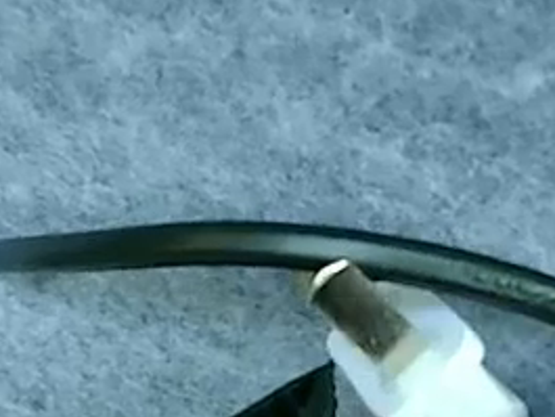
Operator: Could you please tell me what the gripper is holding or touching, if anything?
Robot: Unclear from this view
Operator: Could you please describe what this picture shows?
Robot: A dark cable-like strip runs across a mottled blue-grey surface, with a white object that has a brownish cylindrical tip and a dark pointed shape near the bottom.
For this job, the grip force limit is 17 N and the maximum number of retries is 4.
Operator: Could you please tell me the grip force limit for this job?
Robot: 17 N
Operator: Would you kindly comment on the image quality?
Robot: The image is rather soft and blurry, with a bluish tint.
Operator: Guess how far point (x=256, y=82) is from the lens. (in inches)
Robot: 4.9
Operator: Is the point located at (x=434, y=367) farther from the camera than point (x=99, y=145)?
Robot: No.
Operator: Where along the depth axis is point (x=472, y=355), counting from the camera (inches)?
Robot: 4.8
